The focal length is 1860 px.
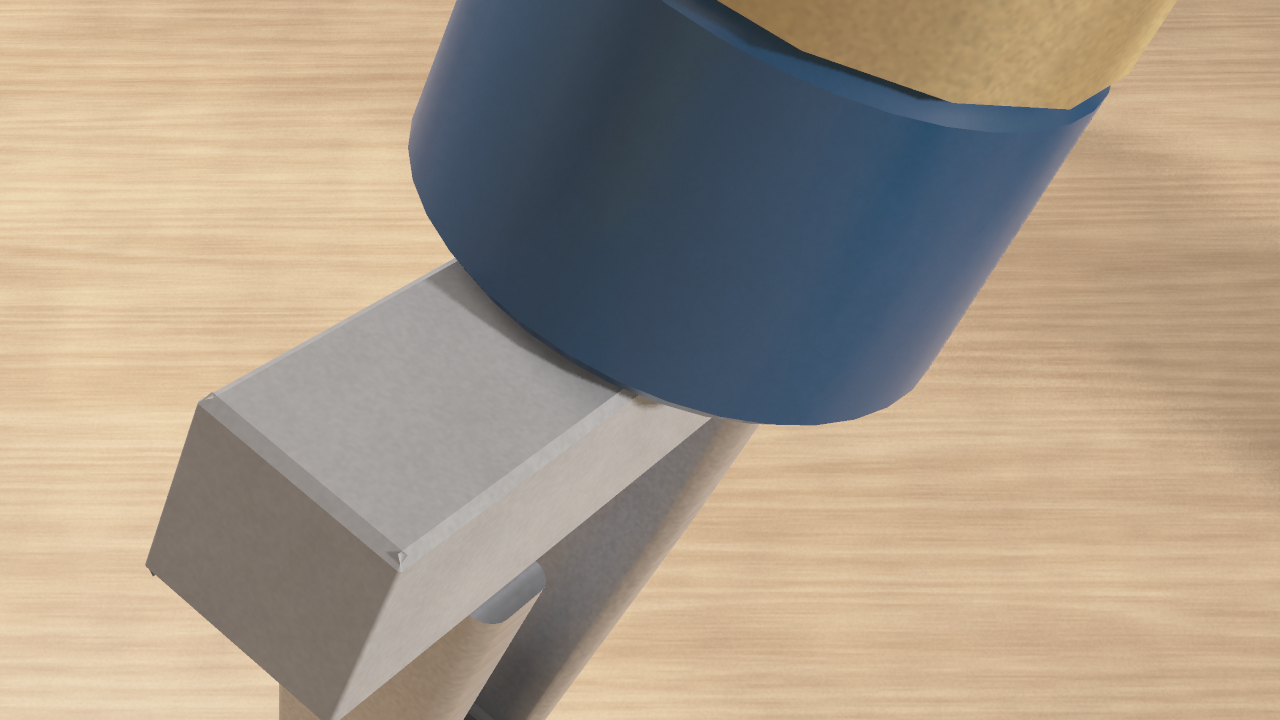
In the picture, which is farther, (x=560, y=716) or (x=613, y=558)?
(x=560, y=716)

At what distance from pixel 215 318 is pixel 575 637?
10.98 inches

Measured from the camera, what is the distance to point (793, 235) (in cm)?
17.9

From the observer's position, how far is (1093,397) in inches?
19.77

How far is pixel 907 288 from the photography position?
0.188 meters

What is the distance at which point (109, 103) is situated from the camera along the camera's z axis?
60.7cm

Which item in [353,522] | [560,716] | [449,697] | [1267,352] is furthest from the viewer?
[1267,352]

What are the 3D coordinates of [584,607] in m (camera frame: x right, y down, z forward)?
(-0.008, 0.037, 0.281)

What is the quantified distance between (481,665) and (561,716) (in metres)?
0.220

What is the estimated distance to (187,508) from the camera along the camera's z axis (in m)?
0.180

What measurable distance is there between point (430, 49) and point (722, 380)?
0.454 metres

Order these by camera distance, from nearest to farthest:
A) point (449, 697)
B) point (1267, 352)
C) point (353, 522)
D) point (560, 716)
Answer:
point (353, 522) → point (449, 697) → point (560, 716) → point (1267, 352)

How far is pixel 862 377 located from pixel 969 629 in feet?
0.867

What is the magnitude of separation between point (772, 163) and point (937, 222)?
19mm

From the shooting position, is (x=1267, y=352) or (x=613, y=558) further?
(x=1267, y=352)

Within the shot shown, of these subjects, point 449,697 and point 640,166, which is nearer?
point 640,166

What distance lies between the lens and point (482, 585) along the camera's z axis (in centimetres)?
19.5

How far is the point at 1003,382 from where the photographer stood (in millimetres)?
507

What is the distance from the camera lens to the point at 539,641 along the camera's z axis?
0.935ft

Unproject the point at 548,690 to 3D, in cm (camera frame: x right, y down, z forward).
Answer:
(-1.4, 5.1, 28.6)

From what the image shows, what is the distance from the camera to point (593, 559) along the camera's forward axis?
0.279 m

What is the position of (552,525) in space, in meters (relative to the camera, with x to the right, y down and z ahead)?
(-0.010, 0.018, 0.204)

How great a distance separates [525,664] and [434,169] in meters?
0.111
